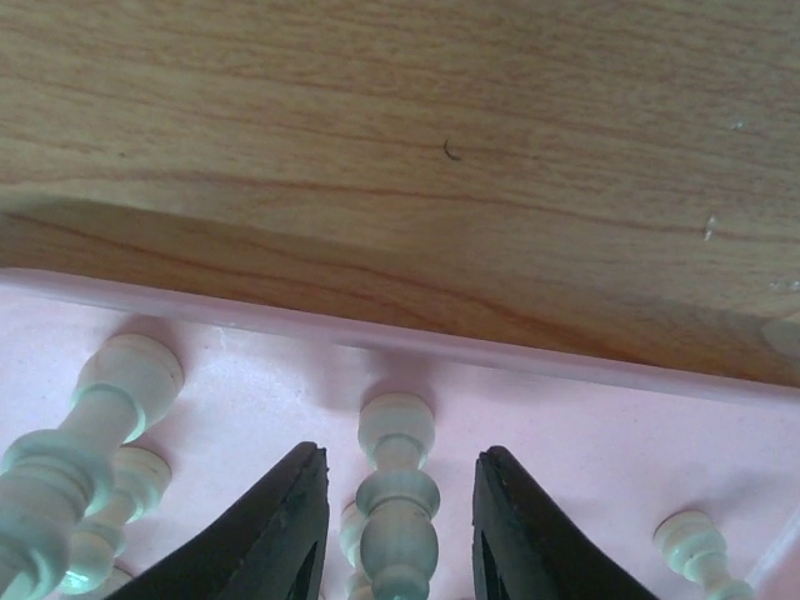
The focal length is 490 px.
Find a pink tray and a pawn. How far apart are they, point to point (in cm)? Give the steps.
Pink tray: at (631, 444), depth ≈ 11.5 cm
Pawn: at (690, 543), depth ≈ 12.2 cm
Gap across the image ≈ 3.2 cm
Depth gap = 12.2 − 11.5 = 0.7 cm
Distance = √(gap across the image² + depth gap²) = √(3.2² + 0.7²) = 3.3 cm
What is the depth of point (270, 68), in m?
0.082
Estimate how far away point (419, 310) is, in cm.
10.1
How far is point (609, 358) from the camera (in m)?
0.108
